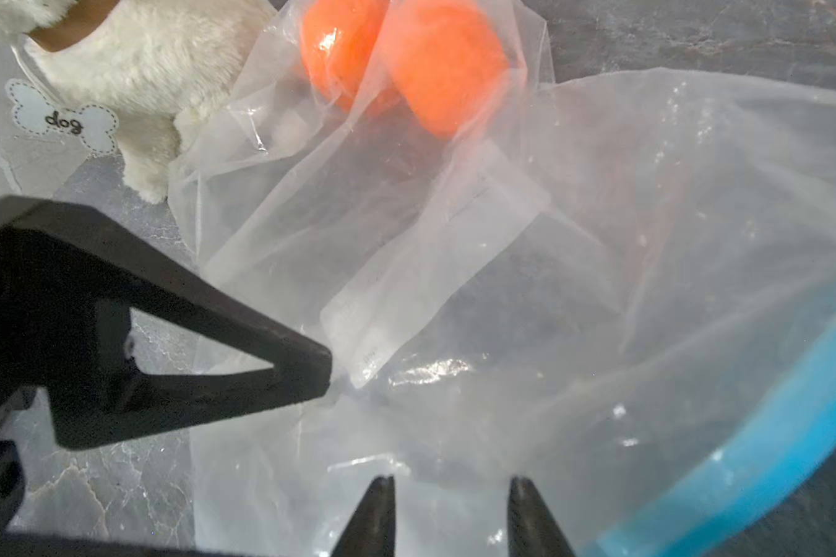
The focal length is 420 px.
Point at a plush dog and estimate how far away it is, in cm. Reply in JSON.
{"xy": [137, 21], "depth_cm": 23.5}
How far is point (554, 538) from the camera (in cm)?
7.8
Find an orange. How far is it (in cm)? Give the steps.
Location: (343, 18)
Opposite edges: (301, 25), (372, 51)
Span in pixels = sqrt((372 - 301)^2 + (51 - 25)^2) = 76 px
True span: about 4.5 cm
Distance = focal length * true span / span in pixels = 420 * 4.5 / 76 = 24.9 cm
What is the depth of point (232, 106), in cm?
28.0
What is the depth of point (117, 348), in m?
0.11
